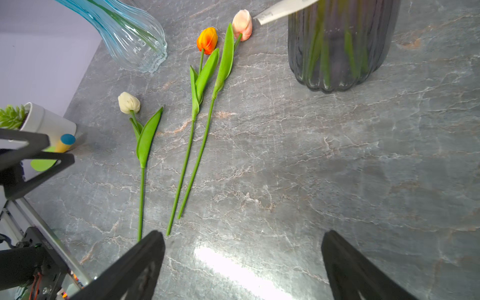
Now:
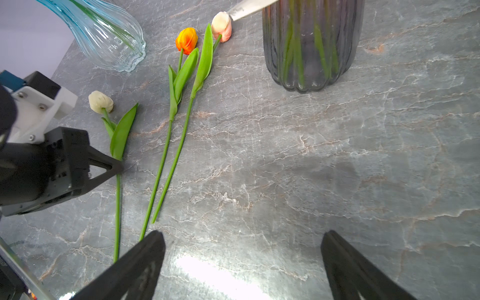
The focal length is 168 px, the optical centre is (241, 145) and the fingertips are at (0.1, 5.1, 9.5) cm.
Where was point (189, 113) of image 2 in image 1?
[211, 113]
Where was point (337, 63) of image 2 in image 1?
[367, 61]
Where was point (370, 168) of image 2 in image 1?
[401, 173]
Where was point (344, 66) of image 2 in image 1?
[374, 64]
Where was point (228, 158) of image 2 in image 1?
[250, 158]
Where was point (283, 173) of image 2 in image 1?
[307, 175]
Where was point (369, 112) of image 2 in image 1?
[401, 113]
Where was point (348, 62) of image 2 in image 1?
[379, 60]
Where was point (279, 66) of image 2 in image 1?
[304, 66]
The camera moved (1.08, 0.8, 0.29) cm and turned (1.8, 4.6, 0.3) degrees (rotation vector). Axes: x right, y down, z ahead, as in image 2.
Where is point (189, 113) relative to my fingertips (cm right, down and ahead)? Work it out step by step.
In image 1: (211, 113)
Lens distortion: small
Without the rotation = (211, 113) rotated by (-1.8, -4.6, -0.3) degrees = (197, 118)
Parallax in x = 197 - 189 = 8 px, too small to triangulate
Depth: about 26.3 cm
Right of the camera: about -8.1 cm
Down from the camera: about -4.8 cm
Offset = (right, down, depth) - fingertips = (-8.1, -4.8, 26.3) - (0.1, 5.1, 9.5) = (-8.2, -9.9, 16.8) cm
Would closing now pinch that exact spot? no
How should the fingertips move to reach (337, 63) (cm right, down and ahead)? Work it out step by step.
In image 1: (367, 61)
Lens distortion: small
Without the rotation = (367, 61) rotated by (-1.8, -4.6, -0.3) degrees = (345, 71)
Parallax in x = 345 - 337 = 8 px, too small to triangulate
Depth: about 17.4 cm
Right of the camera: about 9.9 cm
Down from the camera: about -8.0 cm
Offset = (right, down, depth) - fingertips = (9.9, -8.0, 17.4) - (0.1, 5.1, 9.5) = (9.8, -13.1, 7.9) cm
Would closing now pinch that exact spot? no
